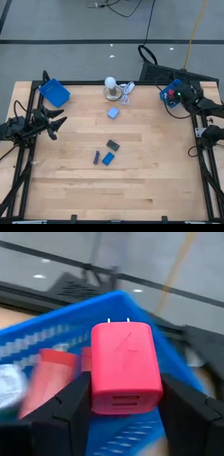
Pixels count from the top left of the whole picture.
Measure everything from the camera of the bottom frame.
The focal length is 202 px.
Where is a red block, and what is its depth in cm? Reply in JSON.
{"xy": [127, 366], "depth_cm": 8.8}
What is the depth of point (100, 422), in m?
0.174
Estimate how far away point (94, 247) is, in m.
1.580
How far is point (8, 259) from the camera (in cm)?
132.1
